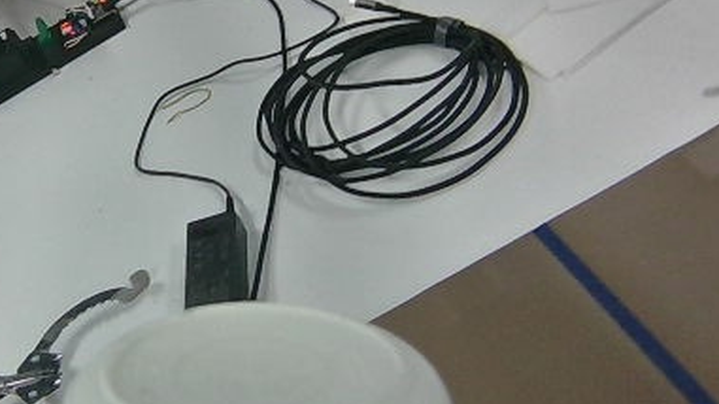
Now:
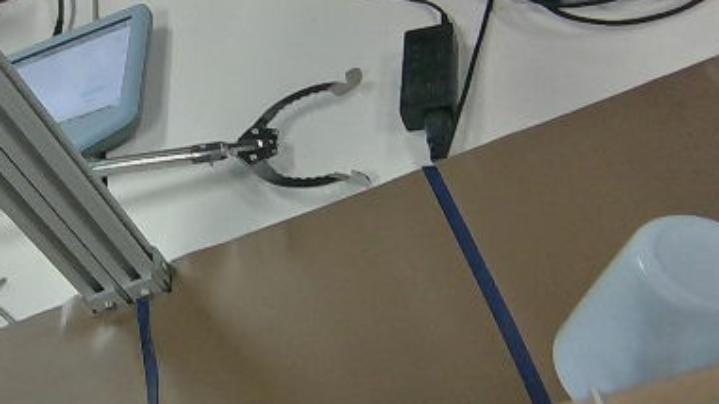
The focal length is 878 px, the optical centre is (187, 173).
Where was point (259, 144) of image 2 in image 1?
[40, 376]
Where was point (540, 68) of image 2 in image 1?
[331, 255]
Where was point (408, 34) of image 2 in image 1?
[191, 228]
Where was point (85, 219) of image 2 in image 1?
out of view
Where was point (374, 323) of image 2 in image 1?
out of view
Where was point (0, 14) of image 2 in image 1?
out of view
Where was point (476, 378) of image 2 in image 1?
out of view
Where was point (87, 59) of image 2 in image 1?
out of view
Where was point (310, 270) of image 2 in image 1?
out of view
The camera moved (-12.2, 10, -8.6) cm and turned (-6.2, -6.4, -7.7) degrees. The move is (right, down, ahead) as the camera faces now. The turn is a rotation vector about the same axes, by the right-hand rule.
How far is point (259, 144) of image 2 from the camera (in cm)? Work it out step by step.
Match in image 1: (40, 376)
Lens distortion: small
Without the rotation = (40, 376) rotated by (6.2, 6.4, 7.7) degrees = (122, 262)
Parallax in x = 122 - 259 = -137 px
Pixels from centre = 122 - 187 = -65 px
Depth = (focal length * move right - pixels from centre * move ahead) / parallax = (878 * (-12.2) - (-65) * (-8.6)) / (-137) = (-10711.6 - 559) / (-137) = -11270.6 / (-137) = 82.3 cm
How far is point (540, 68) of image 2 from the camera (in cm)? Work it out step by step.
Match in image 1: (331, 255)
Lens distortion: small
Without the rotation = (331, 255) rotated by (6.2, 6.4, 7.7) degrees = (426, 186)
Parallax in y = 186 - 68 = 118 px
Pixels from centre = 186 - 173 = 13 px
Depth = (focal length * move down - pixels from centre * move ahead) / parallax = (878 * 10 - 13 * (-8.6)) / 118 = (8780 - (-111.8)) / 118 = 8891.8 / 118 = 75.4 cm
